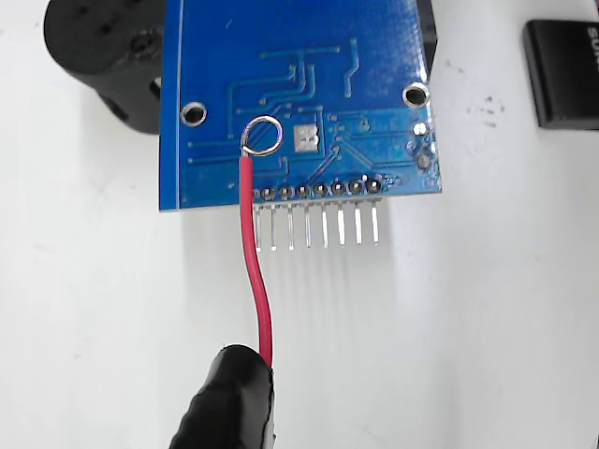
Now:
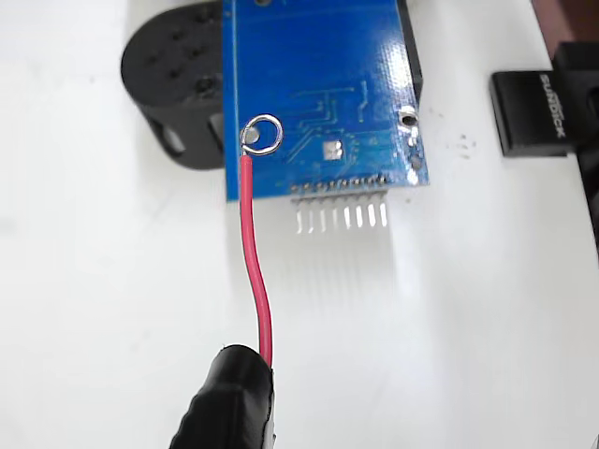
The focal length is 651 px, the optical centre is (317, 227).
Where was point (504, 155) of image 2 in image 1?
[540, 126]
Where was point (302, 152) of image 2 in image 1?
[264, 140]
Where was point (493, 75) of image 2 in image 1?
[529, 23]
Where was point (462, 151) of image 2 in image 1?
[487, 117]
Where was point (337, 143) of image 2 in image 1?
[313, 127]
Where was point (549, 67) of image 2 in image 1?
[597, 18]
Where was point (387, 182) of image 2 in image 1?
[381, 188]
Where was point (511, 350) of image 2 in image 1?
[533, 379]
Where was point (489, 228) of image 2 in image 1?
[517, 222]
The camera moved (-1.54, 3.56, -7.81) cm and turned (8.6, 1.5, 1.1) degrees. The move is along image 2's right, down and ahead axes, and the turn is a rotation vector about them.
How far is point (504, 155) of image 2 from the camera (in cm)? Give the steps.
In image 1: (540, 126)
Lens distortion: too large to triangulate
Depth ≈ 35.4 cm
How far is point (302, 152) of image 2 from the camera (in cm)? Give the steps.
In image 1: (264, 140)
Lens distortion: small
With the camera's turn undone = (264, 140) rotated by (-8.6, -1.5, -1.1) degrees = (247, 239)
Disparity in y = 239 − 152 = 87 px
Pixels from centre = 239 − 227 = 12 px
Depth = (focal length × move down − pixels from centre × move ahead) / disparity = (651 × 3.56 − 12 × (-7.81)) / 87 = (2317.56 − (-93.72)) / 87 = 2411.28 / 87 = 27.7 cm
